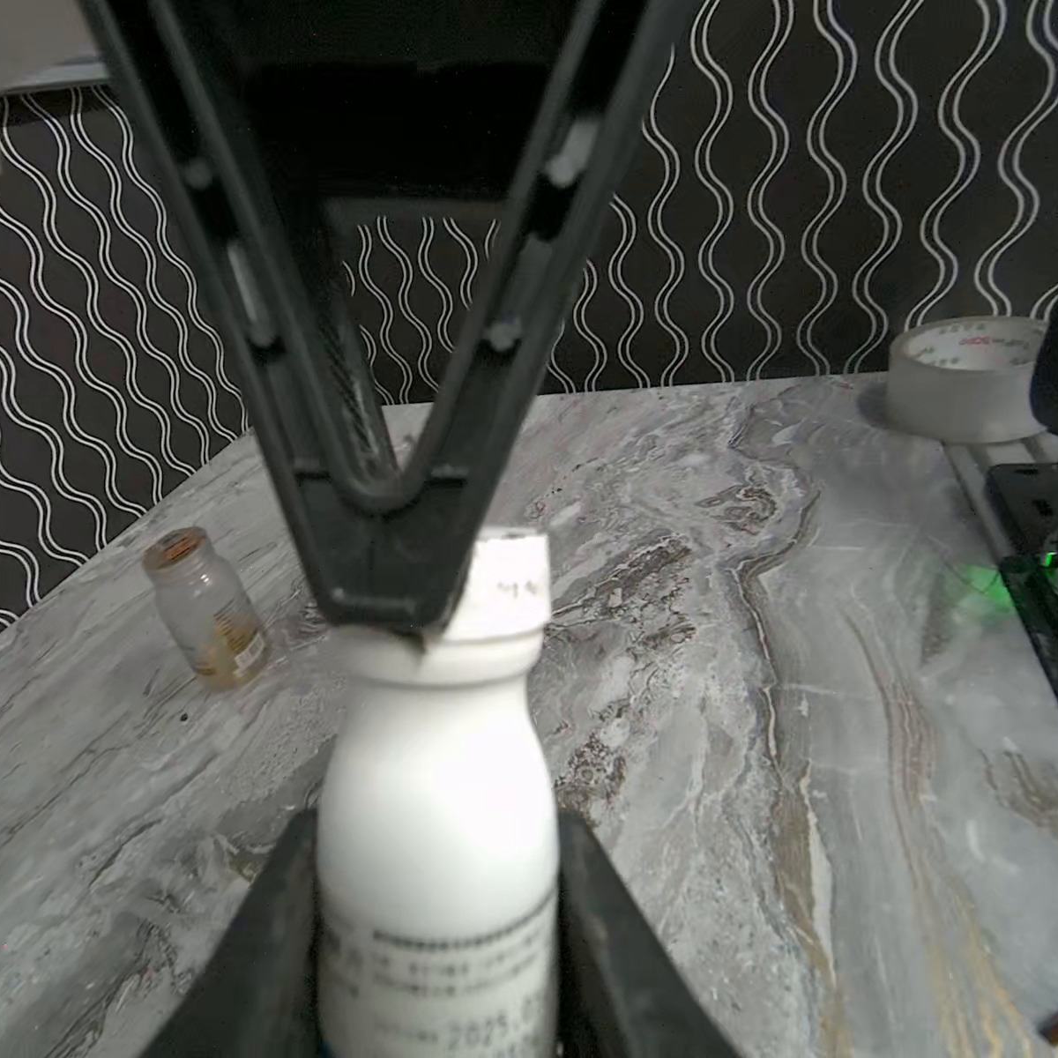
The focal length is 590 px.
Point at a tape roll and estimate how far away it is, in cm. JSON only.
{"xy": [979, 350], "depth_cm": 42.8}
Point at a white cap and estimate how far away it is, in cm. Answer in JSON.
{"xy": [502, 607], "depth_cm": 7.4}
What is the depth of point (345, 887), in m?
0.074
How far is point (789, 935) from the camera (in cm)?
21.3
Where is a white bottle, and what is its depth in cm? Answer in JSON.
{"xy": [438, 828], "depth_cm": 7.1}
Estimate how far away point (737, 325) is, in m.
0.572
